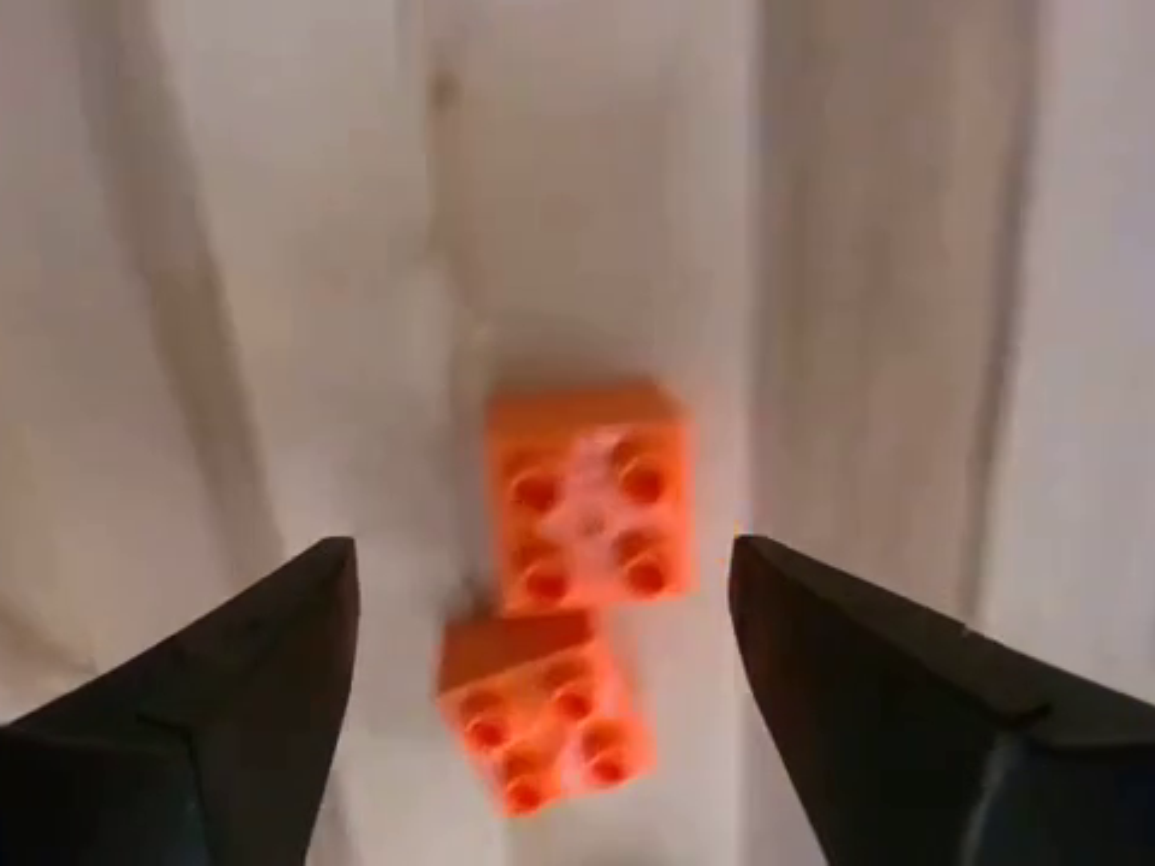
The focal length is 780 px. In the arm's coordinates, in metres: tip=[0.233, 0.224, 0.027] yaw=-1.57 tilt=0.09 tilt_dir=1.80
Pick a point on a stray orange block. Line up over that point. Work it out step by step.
Stray orange block: pixel (585, 446)
Going straight down, the gripper lands at: (555, 514)
Gap right in the image ~ 0.005 m
Gap up in the image ~ 0.011 m
Image right, in the arm's axes = (cos(yaw), sin(yaw)) = (cos(-1.57), sin(-1.57)) = (0.001, -1.000)
Image up, in the arm's axes = (-sin(yaw), cos(yaw)) = (1.000, 0.001)
Move = gap right * image right + gap up * image up = 0.005 * (0.001, -1.000) + 0.011 * (1.000, 0.001) = (0.011, -0.005) m
Target = tip + move = (0.233, 0.224) + (0.011, -0.005) = (0.244, 0.219) m
Length of the move = sqrt(0.011**2 + (-0.005)**2) = 0.012 m
Lined up to begin with (within 0.02 m)? 0.012 < 0.02, so yes
